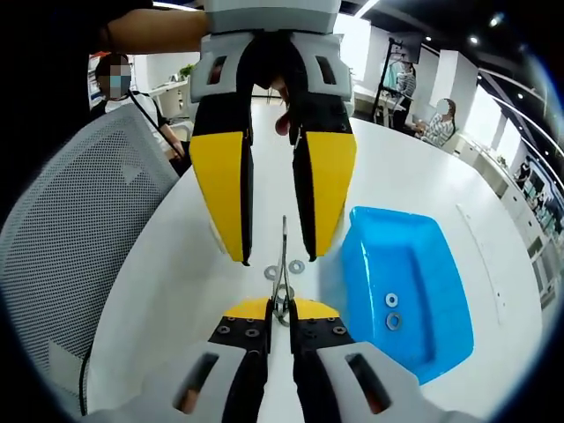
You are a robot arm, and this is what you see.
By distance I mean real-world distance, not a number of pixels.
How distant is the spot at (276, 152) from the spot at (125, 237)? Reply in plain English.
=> The distance separating the spot at (125, 237) and the spot at (276, 152) is roughly 0.297 m.
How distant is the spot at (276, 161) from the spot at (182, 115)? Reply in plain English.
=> The distance separating the spot at (182, 115) and the spot at (276, 161) is roughly 3.651 m.
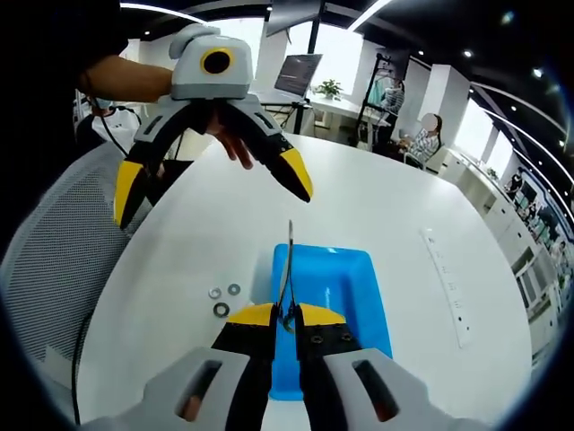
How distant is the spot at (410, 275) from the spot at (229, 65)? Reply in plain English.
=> The distance separating the spot at (229, 65) and the spot at (410, 275) is roughly 0.386 m.
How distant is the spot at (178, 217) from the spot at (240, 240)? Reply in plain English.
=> The distance separating the spot at (240, 240) and the spot at (178, 217) is roughly 0.125 m.
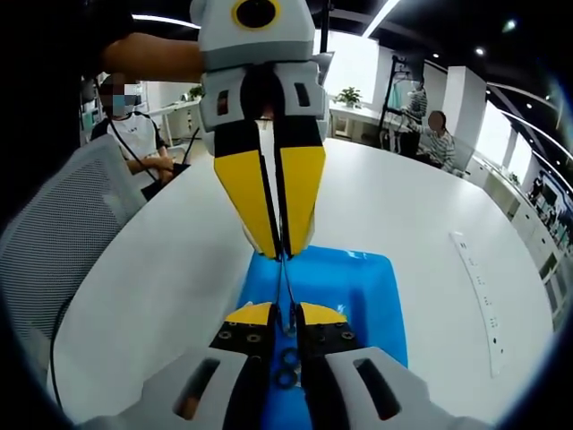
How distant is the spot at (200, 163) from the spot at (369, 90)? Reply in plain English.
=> The distance separating the spot at (369, 90) and the spot at (200, 163) is roughly 4.091 m.
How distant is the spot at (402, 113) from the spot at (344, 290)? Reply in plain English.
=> The distance separating the spot at (344, 290) and the spot at (402, 113) is roughly 1.810 m.
